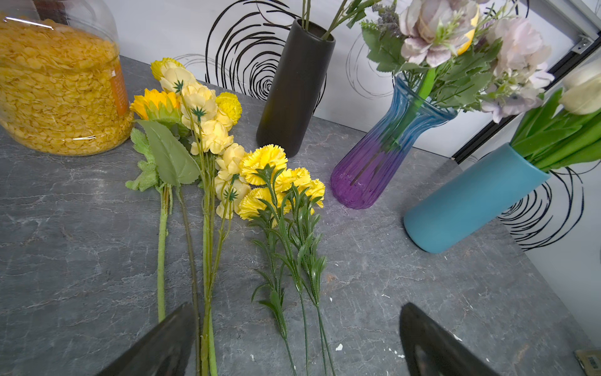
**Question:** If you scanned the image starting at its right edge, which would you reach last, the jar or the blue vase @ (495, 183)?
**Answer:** the jar

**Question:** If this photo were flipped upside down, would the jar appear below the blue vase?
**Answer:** yes

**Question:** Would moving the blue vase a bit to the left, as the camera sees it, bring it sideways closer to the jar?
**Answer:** yes

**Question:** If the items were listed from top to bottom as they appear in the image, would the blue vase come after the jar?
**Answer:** yes

